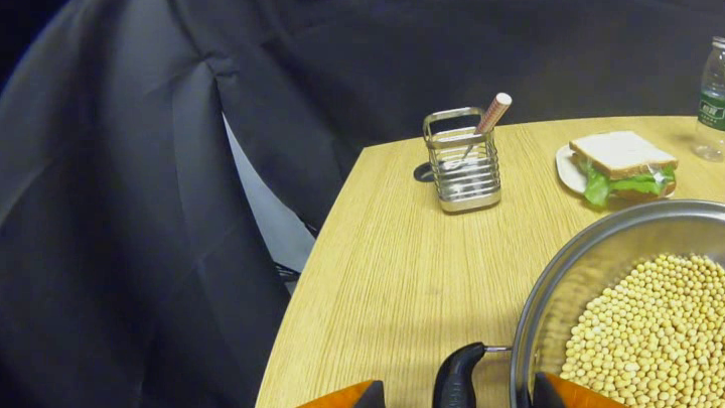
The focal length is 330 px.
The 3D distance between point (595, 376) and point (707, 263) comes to 14.4 centimetres.
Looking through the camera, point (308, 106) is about 72.4 centimetres away.
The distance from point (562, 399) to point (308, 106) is 75.6 centimetres.
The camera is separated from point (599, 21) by 41.3 centimetres.
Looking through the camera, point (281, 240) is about 77.5 centimetres away.
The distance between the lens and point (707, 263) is 13.4 centimetres.
